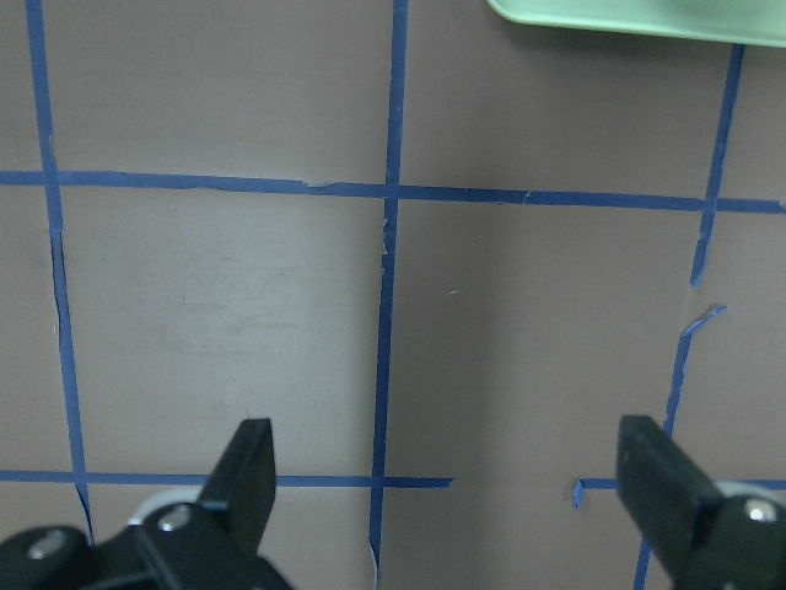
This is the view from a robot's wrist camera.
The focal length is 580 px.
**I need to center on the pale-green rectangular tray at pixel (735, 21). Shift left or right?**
right

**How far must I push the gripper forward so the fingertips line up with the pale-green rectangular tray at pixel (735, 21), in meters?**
0.283

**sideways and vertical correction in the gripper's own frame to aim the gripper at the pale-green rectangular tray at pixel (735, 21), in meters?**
right by 0.212, up by 0.174

